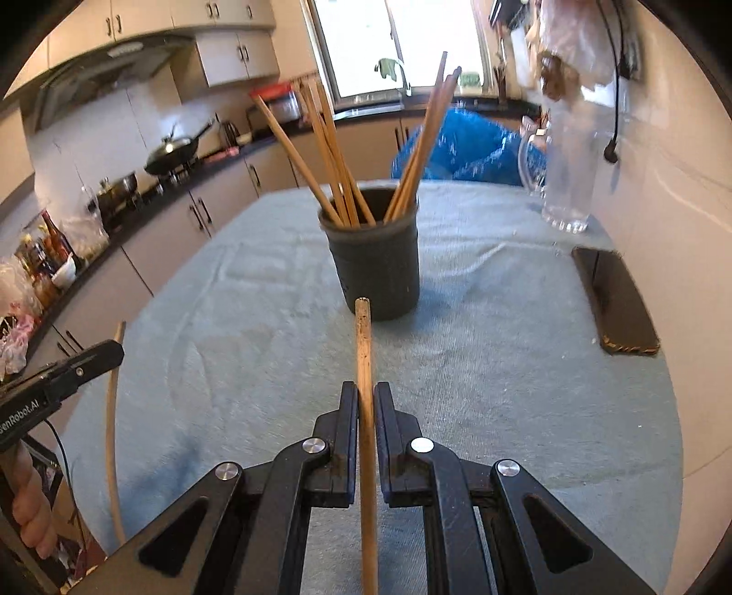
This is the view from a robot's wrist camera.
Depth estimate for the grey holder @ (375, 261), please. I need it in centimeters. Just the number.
21.2
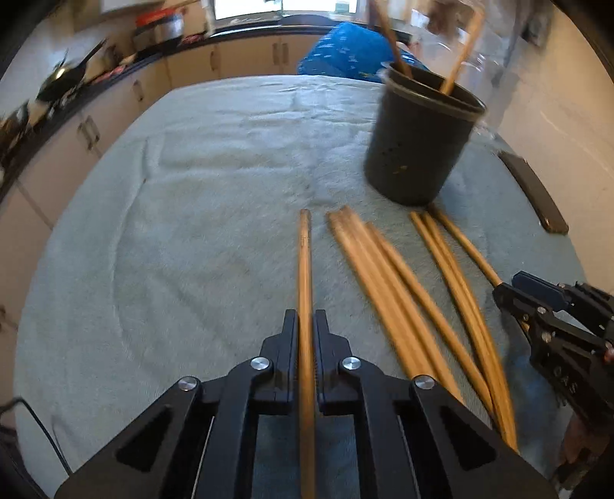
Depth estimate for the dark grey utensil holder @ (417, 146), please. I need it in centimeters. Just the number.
13.6
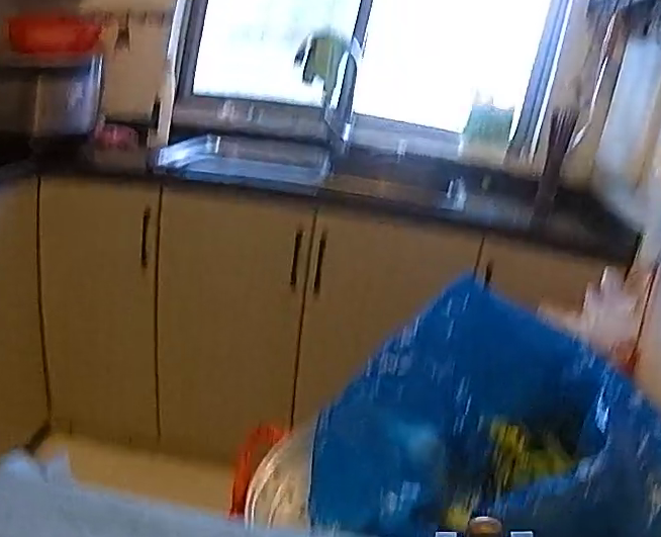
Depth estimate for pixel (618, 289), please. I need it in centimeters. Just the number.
104.9
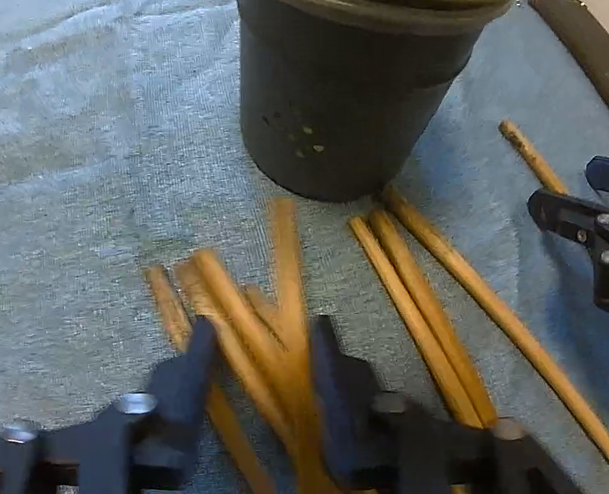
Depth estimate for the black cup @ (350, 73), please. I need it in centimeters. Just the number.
9.3
